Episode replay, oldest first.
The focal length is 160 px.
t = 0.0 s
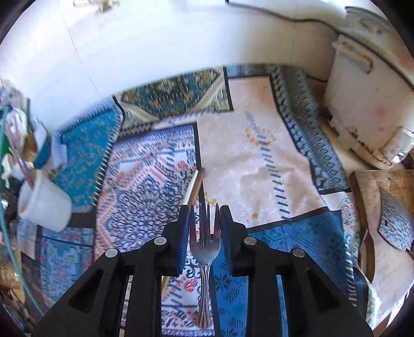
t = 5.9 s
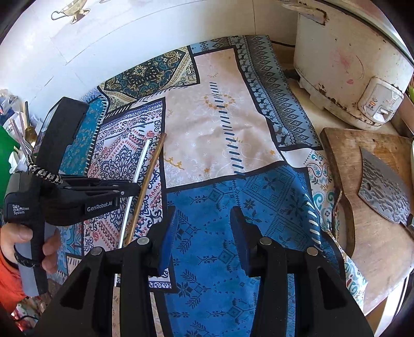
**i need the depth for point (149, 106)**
29.2 cm.

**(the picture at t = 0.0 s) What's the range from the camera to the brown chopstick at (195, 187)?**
20.5 cm.

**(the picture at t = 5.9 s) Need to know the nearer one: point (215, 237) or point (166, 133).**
Point (215, 237).

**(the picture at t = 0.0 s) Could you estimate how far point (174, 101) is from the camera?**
31.1 cm.

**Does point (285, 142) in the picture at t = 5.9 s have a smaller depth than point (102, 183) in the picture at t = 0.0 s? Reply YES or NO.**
YES.

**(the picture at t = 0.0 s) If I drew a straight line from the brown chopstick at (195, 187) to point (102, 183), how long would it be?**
16.7 cm.

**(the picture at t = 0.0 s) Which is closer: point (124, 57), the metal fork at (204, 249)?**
The metal fork at (204, 249).

